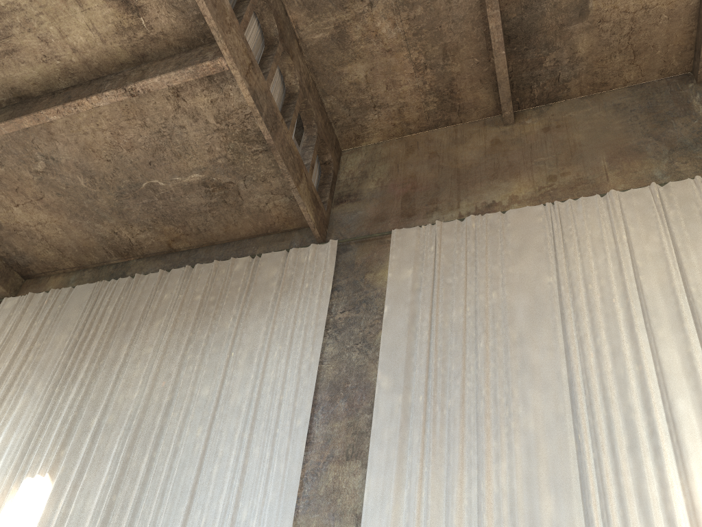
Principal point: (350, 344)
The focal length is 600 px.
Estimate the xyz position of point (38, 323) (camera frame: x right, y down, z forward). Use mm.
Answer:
(-6198, -426, 11932)

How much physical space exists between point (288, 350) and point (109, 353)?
3596 millimetres

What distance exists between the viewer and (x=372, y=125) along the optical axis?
11.9 metres

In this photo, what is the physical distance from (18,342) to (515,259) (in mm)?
9465

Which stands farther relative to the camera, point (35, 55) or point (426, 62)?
point (426, 62)

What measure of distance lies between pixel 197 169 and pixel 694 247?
784 centimetres

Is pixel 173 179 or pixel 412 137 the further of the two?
pixel 412 137

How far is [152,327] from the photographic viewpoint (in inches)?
424

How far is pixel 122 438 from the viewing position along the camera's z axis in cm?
936

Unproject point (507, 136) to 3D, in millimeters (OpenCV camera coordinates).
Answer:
(2859, -3795, 10994)

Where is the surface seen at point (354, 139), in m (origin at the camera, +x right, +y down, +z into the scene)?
(0.06, -4.16, 12.22)

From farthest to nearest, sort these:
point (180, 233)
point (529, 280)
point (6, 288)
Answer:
point (6, 288) → point (180, 233) → point (529, 280)

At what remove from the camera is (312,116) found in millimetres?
11099

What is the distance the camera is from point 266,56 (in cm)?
968

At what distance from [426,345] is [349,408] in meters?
1.41

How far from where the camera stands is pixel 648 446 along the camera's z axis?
6.74 m

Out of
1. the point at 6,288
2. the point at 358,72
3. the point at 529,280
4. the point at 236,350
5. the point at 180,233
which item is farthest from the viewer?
the point at 6,288

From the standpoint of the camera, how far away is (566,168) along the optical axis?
1001 cm

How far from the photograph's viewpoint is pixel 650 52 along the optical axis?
33.6ft

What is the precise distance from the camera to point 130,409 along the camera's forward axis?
9702mm

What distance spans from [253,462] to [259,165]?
5.08m

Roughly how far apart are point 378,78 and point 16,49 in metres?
5.92

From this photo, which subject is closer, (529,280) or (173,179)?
(529,280)
